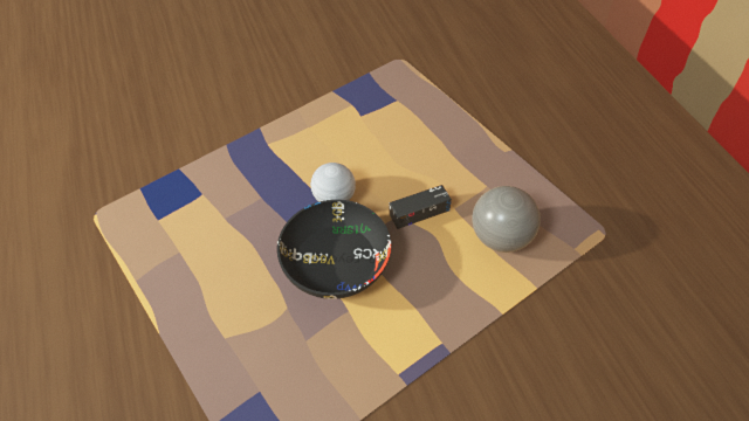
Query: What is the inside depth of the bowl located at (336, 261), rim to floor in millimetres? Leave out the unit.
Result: 22
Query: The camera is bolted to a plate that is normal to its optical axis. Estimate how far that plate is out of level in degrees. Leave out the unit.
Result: 36
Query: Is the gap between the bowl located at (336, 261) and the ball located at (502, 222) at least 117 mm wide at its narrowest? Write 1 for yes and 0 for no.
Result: 0
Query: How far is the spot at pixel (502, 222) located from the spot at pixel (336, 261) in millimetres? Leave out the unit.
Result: 143
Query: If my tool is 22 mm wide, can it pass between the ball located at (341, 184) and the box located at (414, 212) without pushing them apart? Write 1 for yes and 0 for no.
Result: 1
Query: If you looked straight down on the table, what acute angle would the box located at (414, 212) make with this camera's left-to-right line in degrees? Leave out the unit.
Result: 22
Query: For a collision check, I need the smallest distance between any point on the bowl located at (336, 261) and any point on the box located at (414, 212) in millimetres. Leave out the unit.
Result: 18
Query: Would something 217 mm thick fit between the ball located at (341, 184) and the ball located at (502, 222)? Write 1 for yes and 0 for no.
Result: 0
